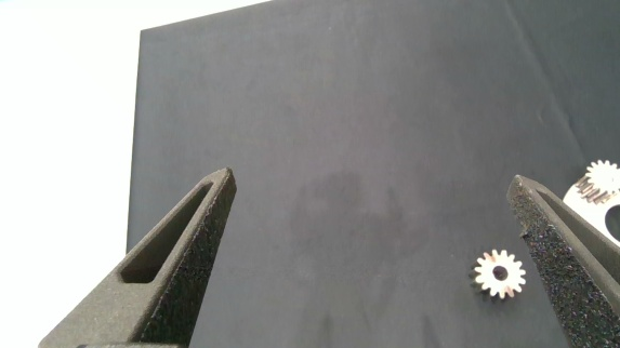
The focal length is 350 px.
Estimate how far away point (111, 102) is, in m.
0.53
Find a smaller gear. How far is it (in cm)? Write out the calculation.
Location: (500, 271)
Opposite edges: (484, 290), (513, 261)
Apparent size = √((513 - 484)² + (290 - 261)²) = 41 px
Physical size ≈ 4.5 cm
Depth = focal length · physical size / apparent size = 350 · 4.5 / 41 = 38.4 cm
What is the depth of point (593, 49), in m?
0.50
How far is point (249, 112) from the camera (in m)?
0.51
